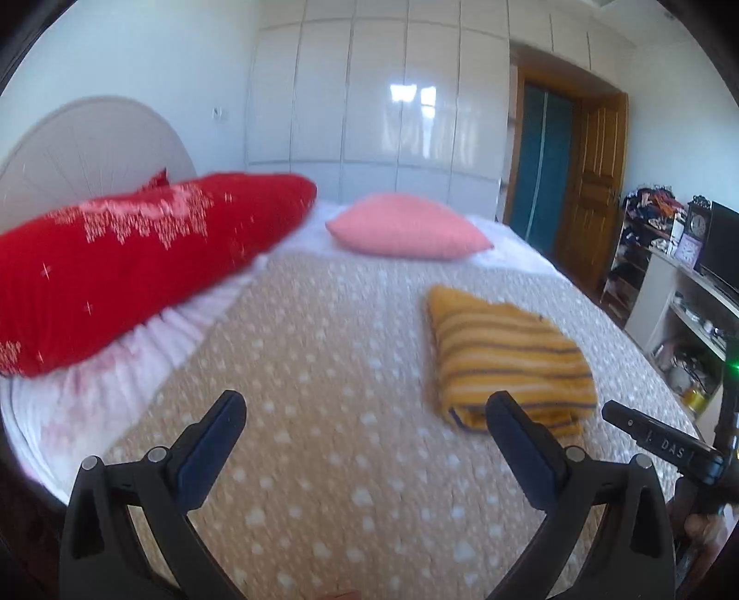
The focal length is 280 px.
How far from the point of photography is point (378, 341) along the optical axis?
0.409 m

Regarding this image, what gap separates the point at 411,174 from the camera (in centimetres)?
196.5

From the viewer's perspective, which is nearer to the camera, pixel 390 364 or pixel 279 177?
pixel 390 364

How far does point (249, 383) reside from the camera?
1.037ft

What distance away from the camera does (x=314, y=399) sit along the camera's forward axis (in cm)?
30.8

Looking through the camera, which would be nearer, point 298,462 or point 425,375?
point 298,462

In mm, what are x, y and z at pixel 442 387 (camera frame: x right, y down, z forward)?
(90, 91, 319)

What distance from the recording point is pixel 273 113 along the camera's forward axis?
1.786 metres

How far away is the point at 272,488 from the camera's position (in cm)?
20.4

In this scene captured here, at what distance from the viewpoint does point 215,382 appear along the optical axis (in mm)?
307

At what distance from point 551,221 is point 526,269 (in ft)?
8.653

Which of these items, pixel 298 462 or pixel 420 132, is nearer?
pixel 298 462

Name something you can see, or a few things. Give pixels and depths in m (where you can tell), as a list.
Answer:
- wooden door (596, 194): 1.859 m
- beige dotted bedspread (324, 369): 0.352 m
- pink cushion (407, 231): 0.641 m
- long red pillow (130, 273): 0.322 m
- desk (688, 293)

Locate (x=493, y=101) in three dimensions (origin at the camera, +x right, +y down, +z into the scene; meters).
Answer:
(1.013, -1.661, 1.643)

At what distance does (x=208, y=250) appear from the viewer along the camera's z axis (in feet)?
1.518

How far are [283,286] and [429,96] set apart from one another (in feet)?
6.772

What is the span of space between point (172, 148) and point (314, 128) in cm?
110.4

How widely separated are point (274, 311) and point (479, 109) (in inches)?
88.81
